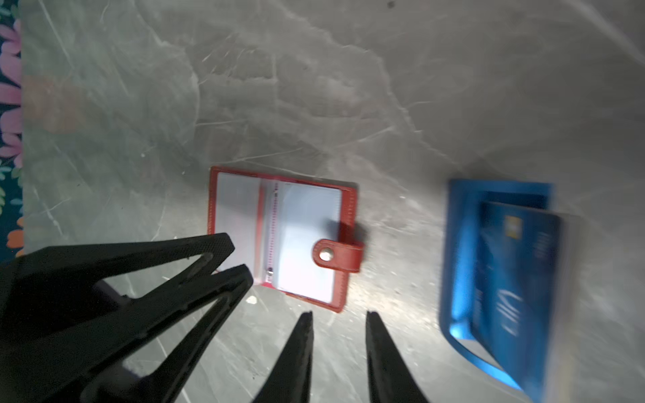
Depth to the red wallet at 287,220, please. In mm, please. 207
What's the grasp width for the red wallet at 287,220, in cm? 10.2
